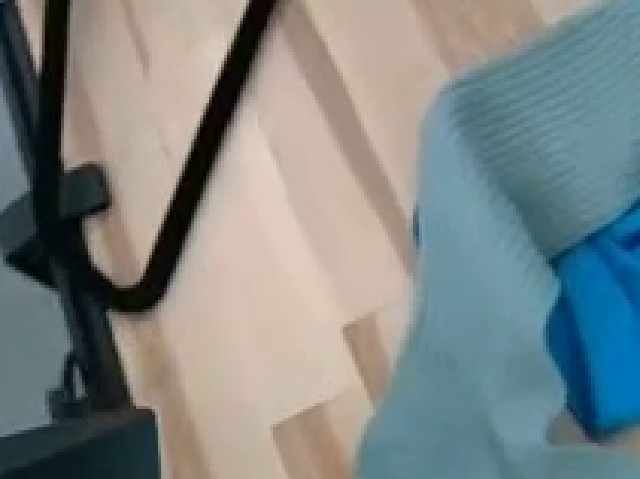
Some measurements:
Prompt: In this picture, how far from the camera is the point at (586, 453), in millimetres?
Response: 342 mm

Prompt: Distance of the point at (580, 62) from the lens, in millimetres?
Response: 383 mm

Prompt: How far does the camera sit from the point at (608, 392), in millimetres?
Response: 355 mm

